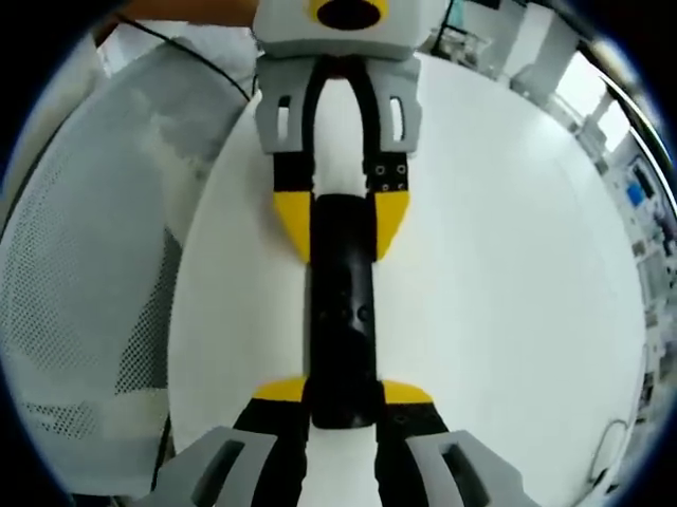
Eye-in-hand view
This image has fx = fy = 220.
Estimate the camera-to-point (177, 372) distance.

11.2 centimetres.

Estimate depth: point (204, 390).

11.0 centimetres.

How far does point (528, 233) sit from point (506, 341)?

12.1 centimetres.

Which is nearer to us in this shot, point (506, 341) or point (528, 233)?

Point (506, 341).

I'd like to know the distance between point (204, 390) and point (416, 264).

16.7 centimetres.

